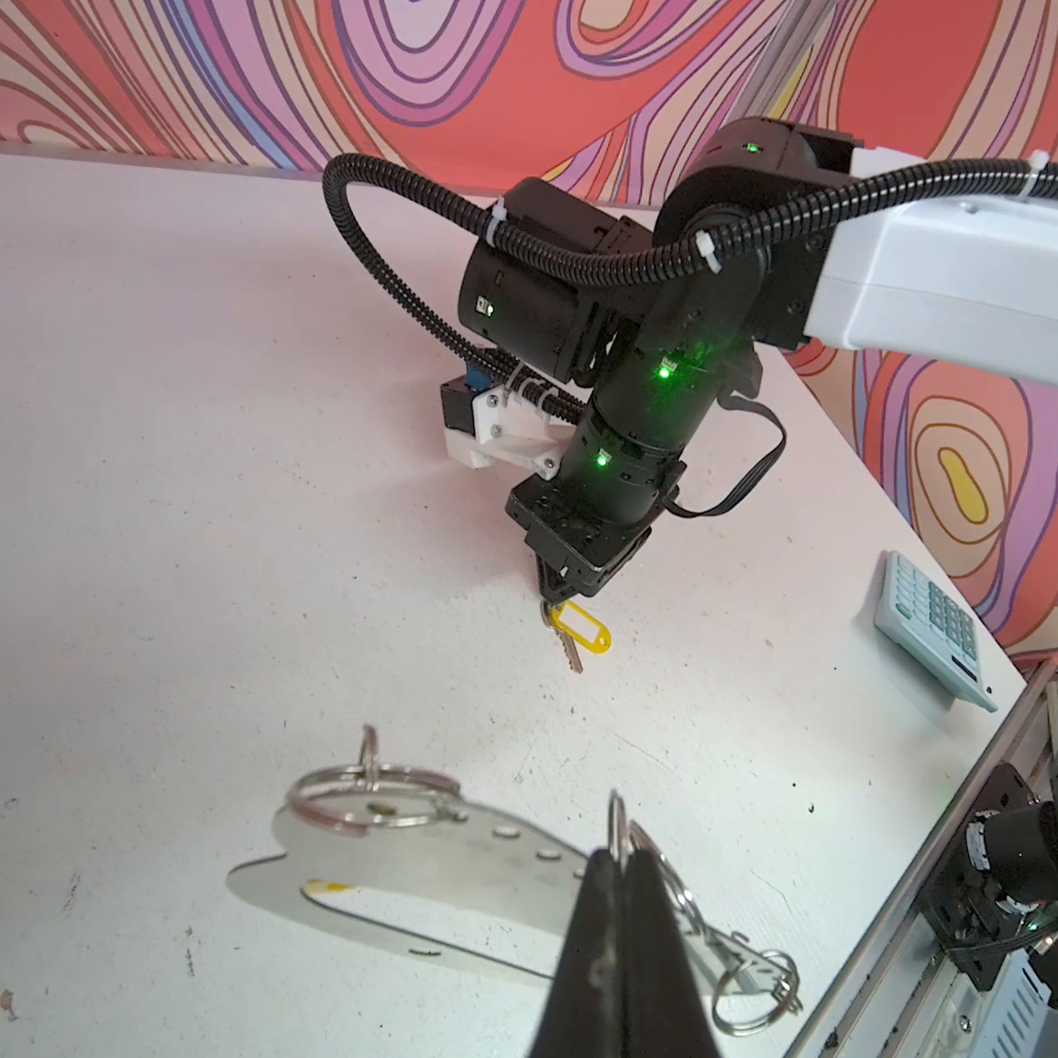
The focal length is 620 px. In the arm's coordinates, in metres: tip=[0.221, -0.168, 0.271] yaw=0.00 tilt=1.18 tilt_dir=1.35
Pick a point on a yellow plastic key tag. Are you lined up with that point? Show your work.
Yellow plastic key tag: pixel (598, 644)
Going straight down, the gripper lands at: (345, 999)
Offset right in the picture ≈ 0.122 m
Offset up in the picture ≈ 0.195 m
Picture right, in the arm's axes = (cos(yaw), sin(yaw)) = (cos(0.00), sin(0.00)) = (1.000, 0.000)
Picture up, in the arm's axes = (-sin(yaw), cos(yaw)) = (0.000, 1.000)
Move = offset right * picture right + offset up * picture up = 0.122 * (1.000, 0.000) + 0.195 * (0.000, 1.000) = (0.122, 0.195) m
New position = tip + move = (0.221, -0.168) + (0.122, 0.195) = (0.343, 0.027) m
Distance to move = sqrt(0.122^2 + 0.195^2) = 0.230 m
Lined up (within 0.02 m)? 0.230 >= 0.02, so no
